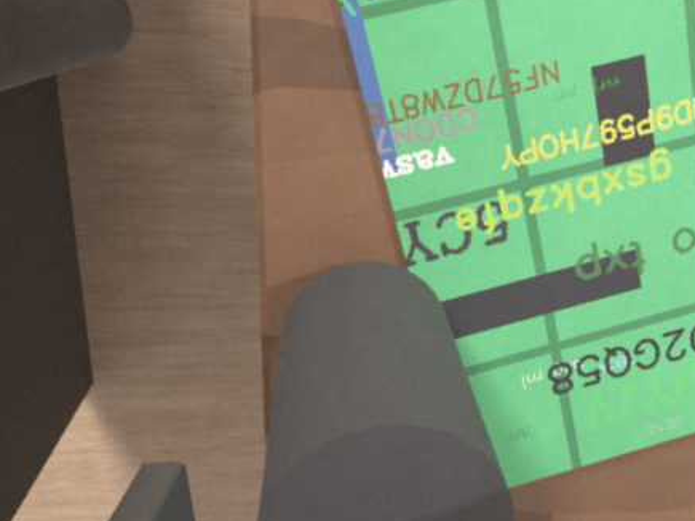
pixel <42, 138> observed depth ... 84.5 cm
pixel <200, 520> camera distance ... 110.5 cm
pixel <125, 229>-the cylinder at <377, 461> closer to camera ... the cylinder at <377, 461>
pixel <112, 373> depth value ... 101.8 cm
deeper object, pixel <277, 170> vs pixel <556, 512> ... pixel <556, 512>
